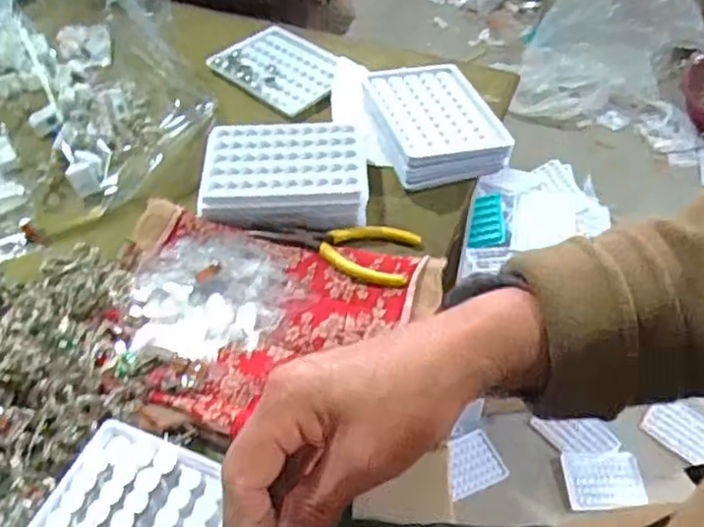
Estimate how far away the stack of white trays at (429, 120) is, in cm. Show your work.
Edges: (378, 138), (514, 139)
Real span across the line of sight: about 11.8 cm
Apparent span = sqrt((514 - 378)^2 + (139 - 138)^2) = 136 px
Focal length: about 660 px
Depth = focal length * real span / apparent span = 660 * 11.8 / 136 = 57.3 cm
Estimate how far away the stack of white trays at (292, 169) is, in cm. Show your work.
Edges: (201, 175), (367, 175)
Real span across the line of sight: about 13.2 cm
Apparent span = 367 - 201 = 166 px
Depth = focal length * real span / apparent span = 660 * 13.2 / 166 = 52.5 cm
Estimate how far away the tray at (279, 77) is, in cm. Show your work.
Edges: (234, 43), (326, 98)
Real span across the line of sight: about 10.6 cm
Apparent span = sqrt((326 - 234)^2 + (98 - 43)^2) = 107 px
Depth = focal length * real span / apparent span = 660 * 10.6 / 107 = 65.4 cm
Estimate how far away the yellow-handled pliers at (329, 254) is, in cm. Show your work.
Edges: (247, 230), (421, 243)
Real span across the line of sight: about 13.1 cm
Apparent span = sqrt((421 - 247)^2 + (243 - 230)^2) = 174 px
Depth = focal length * real span / apparent span = 660 * 13.1 / 174 = 49.7 cm
